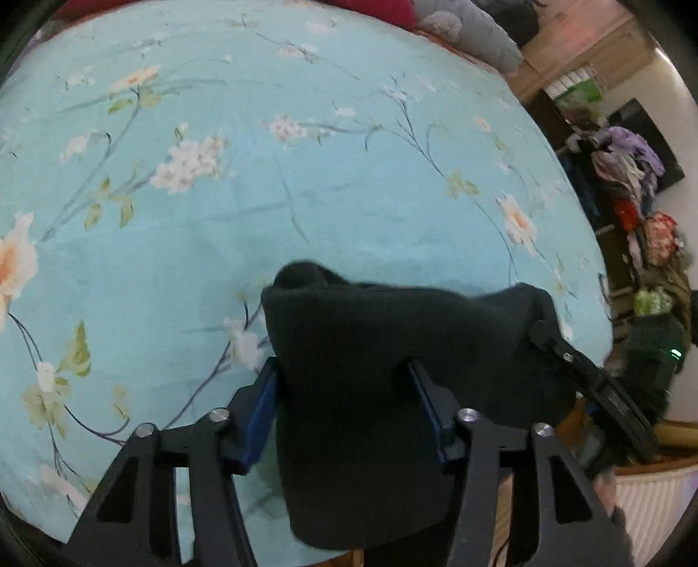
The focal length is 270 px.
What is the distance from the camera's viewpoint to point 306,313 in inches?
4.44

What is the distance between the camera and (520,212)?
328 mm

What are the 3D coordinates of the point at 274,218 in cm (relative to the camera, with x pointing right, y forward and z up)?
(-5.1, 18.6, 5.4)

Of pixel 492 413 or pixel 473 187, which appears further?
pixel 473 187

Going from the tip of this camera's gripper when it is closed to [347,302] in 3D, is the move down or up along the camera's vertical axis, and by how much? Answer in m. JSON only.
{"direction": "up", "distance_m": 0.031}

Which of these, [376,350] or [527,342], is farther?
[527,342]

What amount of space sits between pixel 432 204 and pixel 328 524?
0.282 meters

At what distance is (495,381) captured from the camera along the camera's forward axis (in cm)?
15.3

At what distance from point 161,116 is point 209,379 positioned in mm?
243

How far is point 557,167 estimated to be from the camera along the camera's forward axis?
0.514m

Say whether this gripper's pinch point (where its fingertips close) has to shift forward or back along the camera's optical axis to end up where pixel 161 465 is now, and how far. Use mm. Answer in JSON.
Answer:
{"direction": "back", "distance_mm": 76}

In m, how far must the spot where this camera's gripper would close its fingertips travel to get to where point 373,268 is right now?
0.094

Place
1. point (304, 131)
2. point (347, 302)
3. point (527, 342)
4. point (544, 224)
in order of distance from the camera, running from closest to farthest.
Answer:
point (347, 302) → point (527, 342) → point (304, 131) → point (544, 224)

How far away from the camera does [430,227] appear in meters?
0.243

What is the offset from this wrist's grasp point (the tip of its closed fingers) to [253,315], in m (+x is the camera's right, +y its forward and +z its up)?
(-0.056, 0.031, 0.021)

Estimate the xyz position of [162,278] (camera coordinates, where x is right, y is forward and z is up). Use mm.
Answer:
(-116, 144, 9)

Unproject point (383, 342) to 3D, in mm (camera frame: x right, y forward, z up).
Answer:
(18, 118, -22)

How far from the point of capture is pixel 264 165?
19.7cm

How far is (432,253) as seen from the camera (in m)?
0.234

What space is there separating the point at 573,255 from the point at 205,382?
59.6 centimetres

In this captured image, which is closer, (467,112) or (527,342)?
(527,342)

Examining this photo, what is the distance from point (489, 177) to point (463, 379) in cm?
31.8

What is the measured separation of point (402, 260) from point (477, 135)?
1.063 feet

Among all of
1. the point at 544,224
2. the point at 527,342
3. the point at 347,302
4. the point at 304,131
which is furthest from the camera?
the point at 544,224

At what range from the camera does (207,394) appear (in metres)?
0.136

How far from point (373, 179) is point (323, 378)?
190 mm

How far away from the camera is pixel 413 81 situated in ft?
1.144
